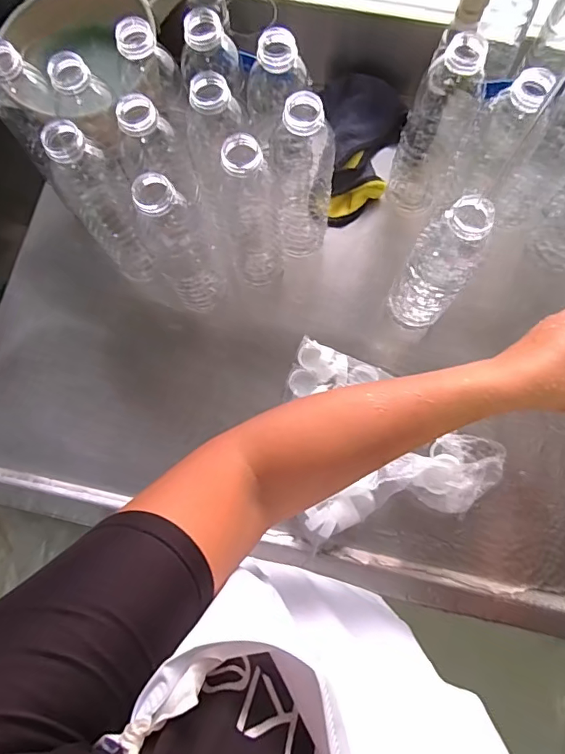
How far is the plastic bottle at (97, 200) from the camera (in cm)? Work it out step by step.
Endpoints: (52, 121), (136, 282)
True size ≈ 17.8 cm
Apparent size = √((136 - 52)² + (282 - 121)²) = 182 px
Focal length ≈ 470 px
Distance = focal length × true size / apparent size = 470 × 17.8 / 182 = 46.0 cm
